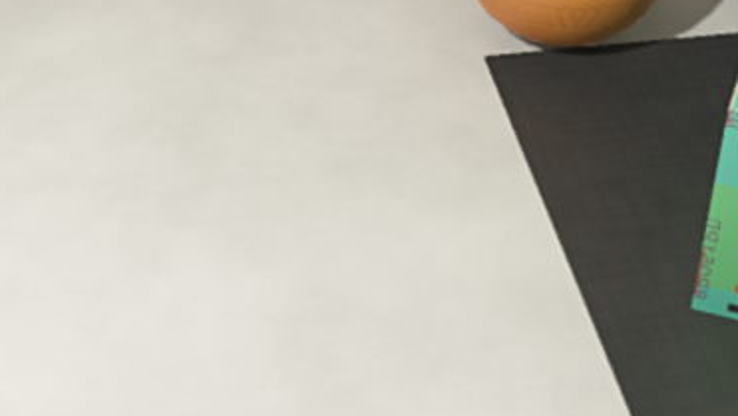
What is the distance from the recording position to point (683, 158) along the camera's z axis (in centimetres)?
51.4

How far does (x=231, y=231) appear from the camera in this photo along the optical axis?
1.595 feet

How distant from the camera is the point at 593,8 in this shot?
0.526 meters

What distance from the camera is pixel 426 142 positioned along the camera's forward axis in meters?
0.522

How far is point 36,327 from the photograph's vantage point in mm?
453
